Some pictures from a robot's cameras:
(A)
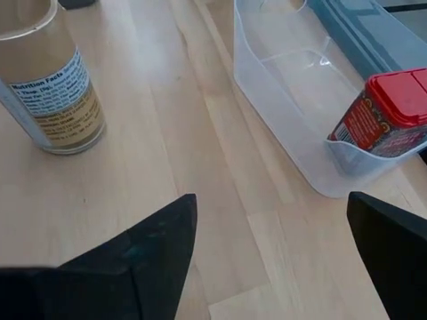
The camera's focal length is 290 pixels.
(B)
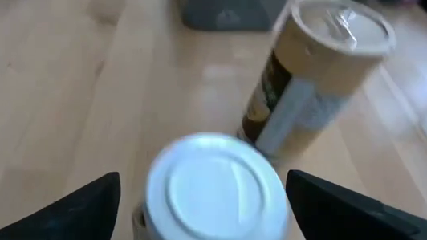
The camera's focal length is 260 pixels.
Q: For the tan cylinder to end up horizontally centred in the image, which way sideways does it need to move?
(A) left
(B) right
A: (A) left
